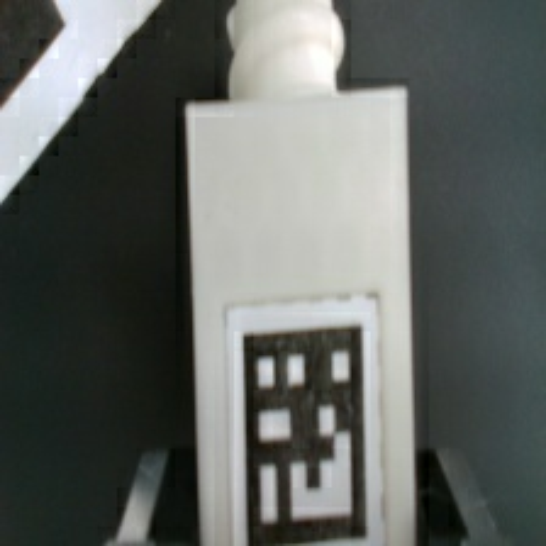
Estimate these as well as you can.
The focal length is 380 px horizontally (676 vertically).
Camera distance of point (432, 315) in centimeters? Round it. 12 cm.
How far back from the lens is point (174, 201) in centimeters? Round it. 11 cm.
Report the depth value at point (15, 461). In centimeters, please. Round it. 10 cm.
